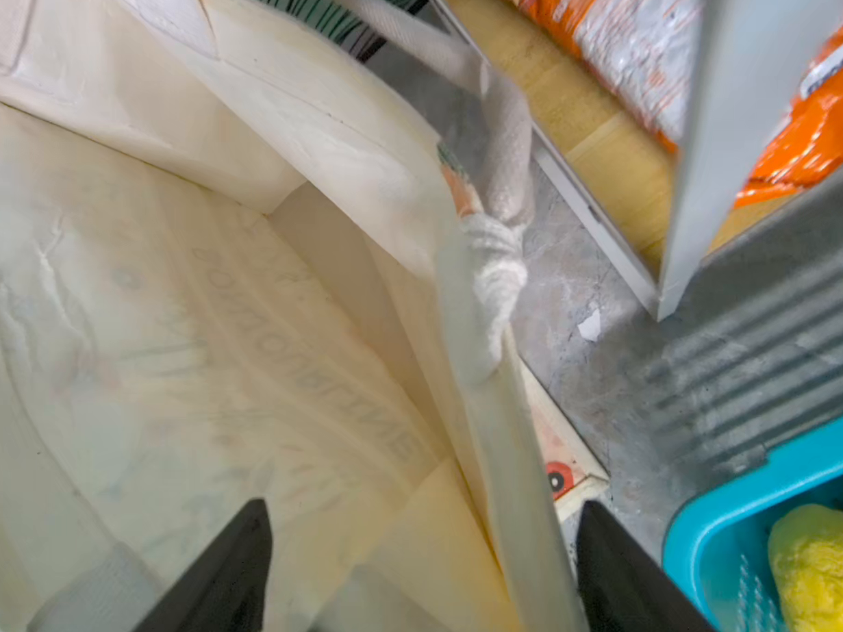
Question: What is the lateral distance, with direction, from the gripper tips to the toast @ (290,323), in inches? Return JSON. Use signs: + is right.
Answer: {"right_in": null}

